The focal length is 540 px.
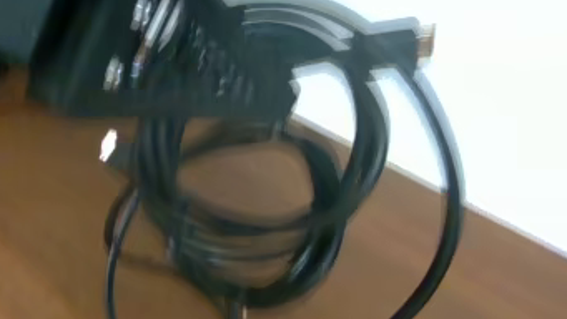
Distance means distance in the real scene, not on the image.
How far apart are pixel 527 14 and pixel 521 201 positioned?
210 mm

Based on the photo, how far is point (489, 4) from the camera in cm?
58.5

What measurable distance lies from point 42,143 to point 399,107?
0.45m

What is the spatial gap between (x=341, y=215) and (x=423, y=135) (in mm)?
518

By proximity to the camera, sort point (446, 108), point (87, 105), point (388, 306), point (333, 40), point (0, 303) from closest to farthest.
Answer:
point (87, 105) < point (333, 40) < point (0, 303) < point (388, 306) < point (446, 108)

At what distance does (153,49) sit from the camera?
0.17 meters

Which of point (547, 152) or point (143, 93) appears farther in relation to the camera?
point (547, 152)

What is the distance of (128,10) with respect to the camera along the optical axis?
0.16 metres

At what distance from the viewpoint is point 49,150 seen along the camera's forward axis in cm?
64.7

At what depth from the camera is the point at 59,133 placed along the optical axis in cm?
67.6

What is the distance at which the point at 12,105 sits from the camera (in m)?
0.71

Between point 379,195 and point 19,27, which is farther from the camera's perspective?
point 379,195

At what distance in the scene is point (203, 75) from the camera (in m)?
0.18

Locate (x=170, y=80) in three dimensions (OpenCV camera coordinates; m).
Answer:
(-0.037, -0.026, 0.174)

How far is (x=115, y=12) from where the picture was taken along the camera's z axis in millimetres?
156

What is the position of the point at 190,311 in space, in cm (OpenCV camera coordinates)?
(-8.9, 14.5, 50.0)

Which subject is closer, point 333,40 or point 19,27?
point 19,27

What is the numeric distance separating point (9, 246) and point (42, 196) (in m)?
0.08

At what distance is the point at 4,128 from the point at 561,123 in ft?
2.11

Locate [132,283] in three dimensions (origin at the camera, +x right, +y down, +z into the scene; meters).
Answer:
(-0.149, 0.122, 0.512)

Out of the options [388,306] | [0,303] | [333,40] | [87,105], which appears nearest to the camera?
[87,105]

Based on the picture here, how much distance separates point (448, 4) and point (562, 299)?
327mm

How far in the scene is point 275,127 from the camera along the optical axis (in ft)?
0.65
